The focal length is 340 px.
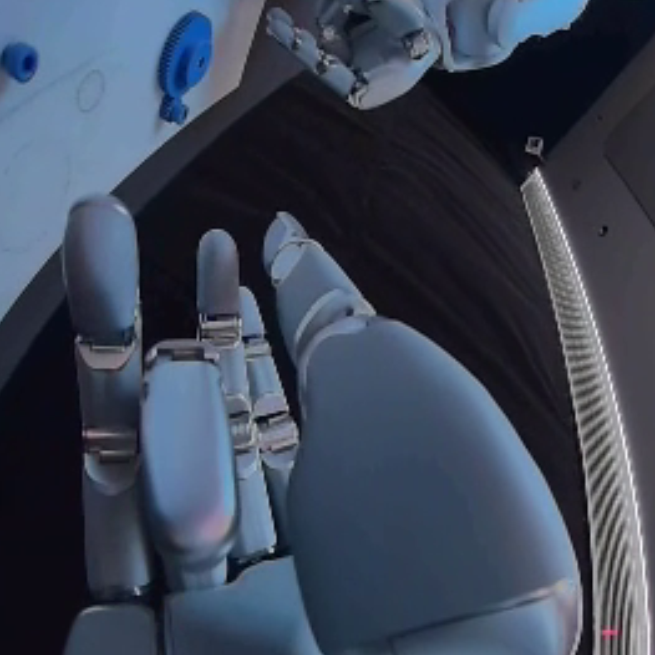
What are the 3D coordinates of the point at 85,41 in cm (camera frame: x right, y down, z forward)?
(-13.4, -13.0, 13.4)

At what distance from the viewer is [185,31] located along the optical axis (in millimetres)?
202

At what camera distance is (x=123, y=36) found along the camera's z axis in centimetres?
15.9

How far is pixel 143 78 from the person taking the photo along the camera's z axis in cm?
19.7

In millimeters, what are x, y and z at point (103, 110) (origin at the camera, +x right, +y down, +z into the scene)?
(-146, -116, 176)

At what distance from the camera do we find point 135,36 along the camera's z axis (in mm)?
169

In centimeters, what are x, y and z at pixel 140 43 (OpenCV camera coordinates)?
(-12.6, -15.5, 17.7)

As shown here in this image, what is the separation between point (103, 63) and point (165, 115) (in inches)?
3.31

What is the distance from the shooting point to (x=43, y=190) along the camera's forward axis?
15.4 cm

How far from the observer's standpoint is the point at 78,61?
0.136m

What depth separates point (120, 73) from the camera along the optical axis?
17.4 cm

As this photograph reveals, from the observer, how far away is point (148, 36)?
180 mm

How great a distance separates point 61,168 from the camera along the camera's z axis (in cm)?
16.1
